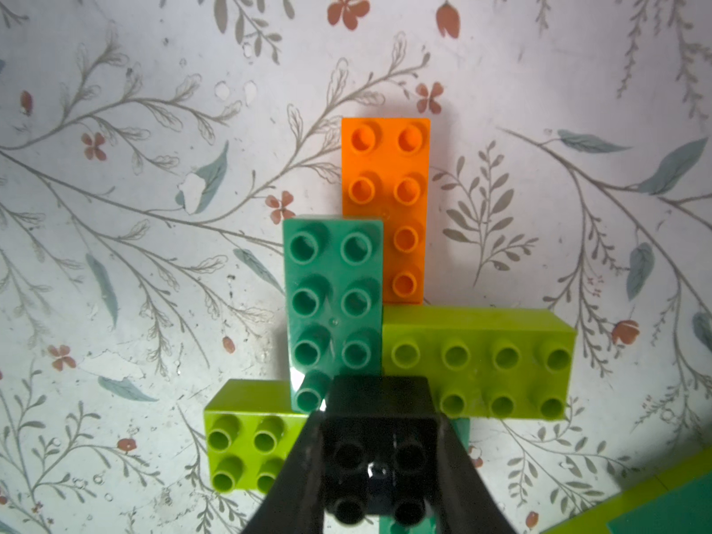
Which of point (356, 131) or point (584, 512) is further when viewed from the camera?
point (584, 512)

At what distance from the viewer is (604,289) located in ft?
0.40

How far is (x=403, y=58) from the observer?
0.12 metres

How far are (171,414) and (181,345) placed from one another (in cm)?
3.9

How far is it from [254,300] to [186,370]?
0.05 m

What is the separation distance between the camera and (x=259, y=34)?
0.12 metres

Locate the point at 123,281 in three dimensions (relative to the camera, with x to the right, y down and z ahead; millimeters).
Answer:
(-112, 6, 155)

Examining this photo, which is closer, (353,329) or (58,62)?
(353,329)

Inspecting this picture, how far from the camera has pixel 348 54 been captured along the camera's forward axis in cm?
11.9

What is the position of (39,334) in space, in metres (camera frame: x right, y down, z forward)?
(-0.162, 0.033, 0.168)

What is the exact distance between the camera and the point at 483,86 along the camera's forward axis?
114 millimetres

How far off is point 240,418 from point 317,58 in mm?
131

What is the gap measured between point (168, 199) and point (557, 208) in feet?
0.56

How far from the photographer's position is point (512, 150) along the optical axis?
0.385ft

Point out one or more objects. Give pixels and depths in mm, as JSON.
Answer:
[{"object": "orange brick", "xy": [385, 185], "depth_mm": 104}, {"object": "dark green brick", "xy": [332, 296], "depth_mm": 96}, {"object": "small black square brick", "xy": [378, 481], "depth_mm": 81}]

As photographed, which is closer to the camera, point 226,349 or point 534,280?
point 534,280

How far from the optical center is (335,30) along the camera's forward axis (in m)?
0.12

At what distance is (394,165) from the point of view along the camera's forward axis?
4.05 inches
